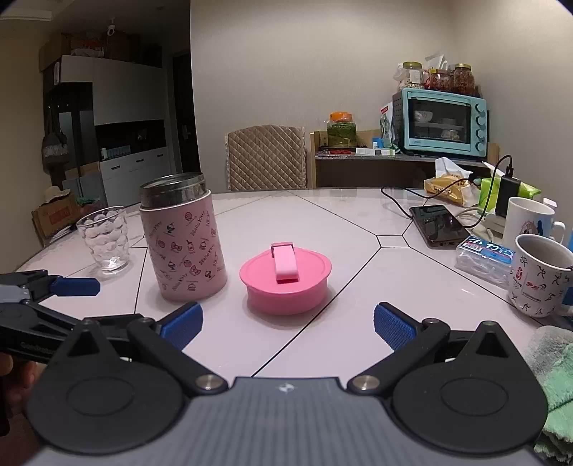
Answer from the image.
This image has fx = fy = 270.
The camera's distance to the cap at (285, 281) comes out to 23.9 centimeters.
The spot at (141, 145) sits 258.2 centimeters from the camera.
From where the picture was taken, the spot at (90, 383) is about 4.1 centimeters away.
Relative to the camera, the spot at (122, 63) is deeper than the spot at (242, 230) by 134.9 centimeters.
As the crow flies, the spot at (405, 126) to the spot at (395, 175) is 30.3 centimeters.
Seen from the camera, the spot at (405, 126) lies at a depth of 99.0 centimeters.
